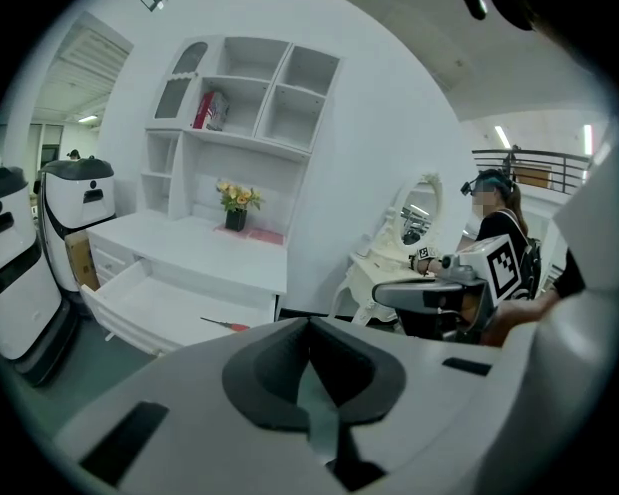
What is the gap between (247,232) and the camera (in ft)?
2.915

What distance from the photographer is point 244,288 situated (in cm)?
49.0

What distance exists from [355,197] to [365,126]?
0.527m

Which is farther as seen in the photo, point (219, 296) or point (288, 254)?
point (288, 254)

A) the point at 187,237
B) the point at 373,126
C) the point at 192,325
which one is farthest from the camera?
the point at 373,126

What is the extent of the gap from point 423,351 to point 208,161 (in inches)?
48.24

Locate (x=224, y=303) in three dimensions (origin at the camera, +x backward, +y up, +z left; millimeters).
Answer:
(-520, -218, 330)

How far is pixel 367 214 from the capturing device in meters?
1.109

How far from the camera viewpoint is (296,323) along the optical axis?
97mm

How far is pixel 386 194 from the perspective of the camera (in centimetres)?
107.1

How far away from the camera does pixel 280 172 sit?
3.014 feet

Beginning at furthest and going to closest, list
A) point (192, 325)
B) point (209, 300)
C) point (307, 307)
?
point (307, 307), point (209, 300), point (192, 325)

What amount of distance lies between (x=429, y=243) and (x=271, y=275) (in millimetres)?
1480

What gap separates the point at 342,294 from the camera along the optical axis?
122.9 centimetres

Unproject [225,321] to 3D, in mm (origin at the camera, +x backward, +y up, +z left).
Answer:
(-451, -257, 291)

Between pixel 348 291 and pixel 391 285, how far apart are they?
1.137m

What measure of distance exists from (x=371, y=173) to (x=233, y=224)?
3.296 feet

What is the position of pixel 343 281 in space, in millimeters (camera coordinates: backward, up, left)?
(-1302, -302, -302)

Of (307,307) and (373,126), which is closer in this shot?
(373,126)

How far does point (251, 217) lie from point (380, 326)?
5.931 feet

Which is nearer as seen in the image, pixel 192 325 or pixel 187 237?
pixel 192 325

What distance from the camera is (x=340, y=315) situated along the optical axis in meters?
1.431

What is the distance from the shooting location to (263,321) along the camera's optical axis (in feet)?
1.664
